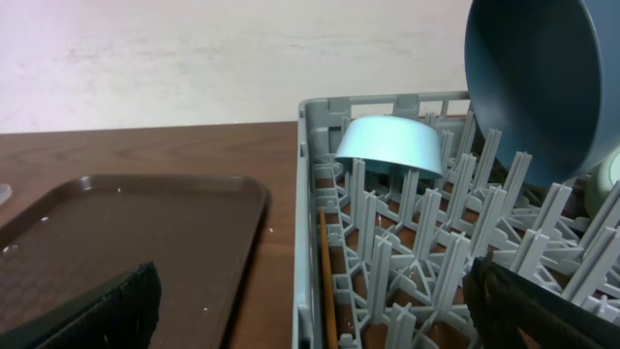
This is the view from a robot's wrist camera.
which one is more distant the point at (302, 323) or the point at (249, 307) the point at (249, 307)
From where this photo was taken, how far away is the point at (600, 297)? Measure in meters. around 0.263 m
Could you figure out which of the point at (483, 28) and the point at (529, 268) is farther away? the point at (483, 28)
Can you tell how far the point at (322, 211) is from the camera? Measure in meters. around 0.344 m
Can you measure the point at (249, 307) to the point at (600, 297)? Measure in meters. around 0.298 m
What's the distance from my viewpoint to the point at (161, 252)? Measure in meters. around 0.331 m
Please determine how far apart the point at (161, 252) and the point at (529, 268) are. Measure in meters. around 0.332 m
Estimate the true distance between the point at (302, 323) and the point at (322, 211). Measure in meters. around 0.183 m
